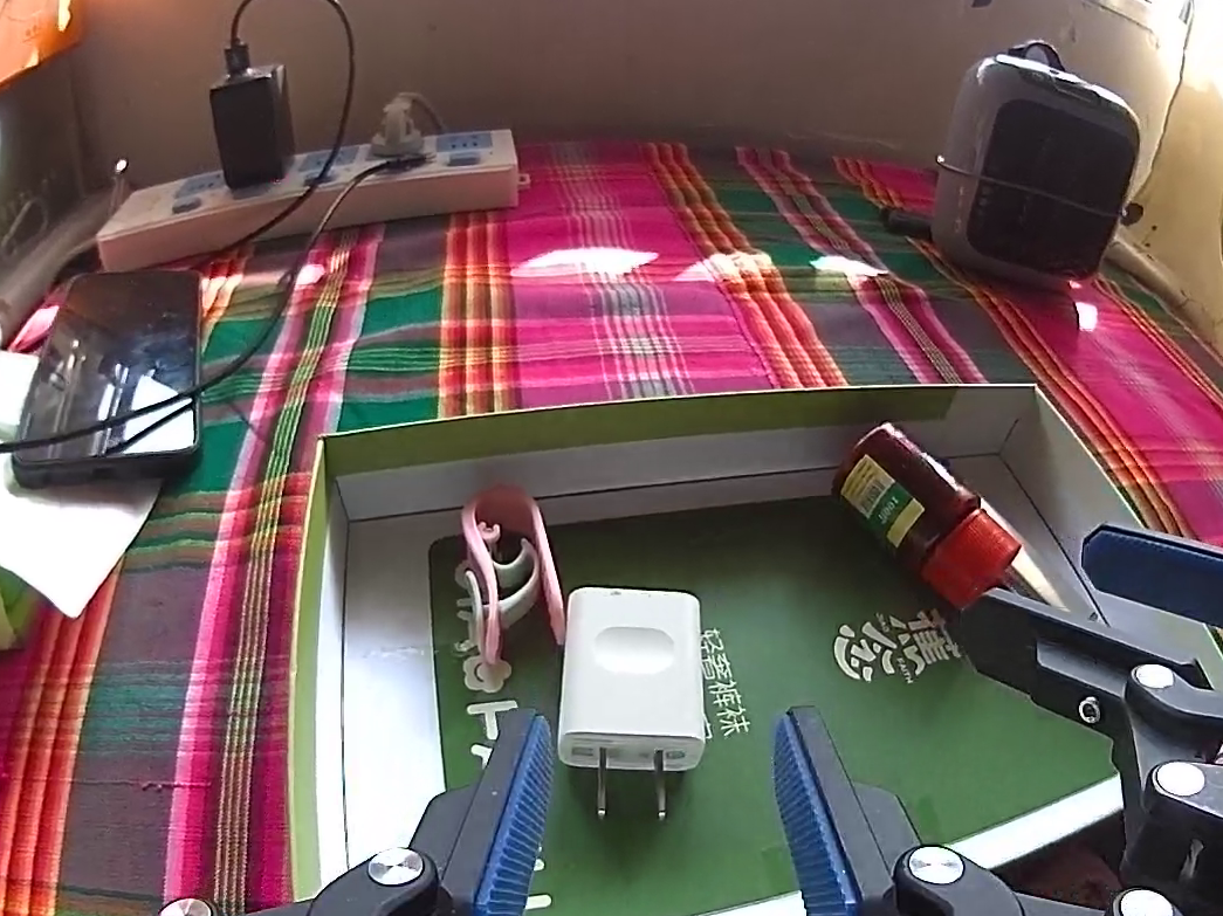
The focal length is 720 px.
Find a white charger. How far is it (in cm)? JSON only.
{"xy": [631, 672], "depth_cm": 16.2}
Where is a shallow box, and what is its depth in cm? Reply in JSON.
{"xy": [321, 636], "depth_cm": 16.2}
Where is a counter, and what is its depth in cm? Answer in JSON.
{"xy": [637, 297], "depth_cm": 30.3}
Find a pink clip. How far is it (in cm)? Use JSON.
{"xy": [547, 563], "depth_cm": 18.3}
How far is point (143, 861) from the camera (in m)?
0.13
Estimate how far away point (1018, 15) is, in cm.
41.3
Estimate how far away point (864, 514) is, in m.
0.21
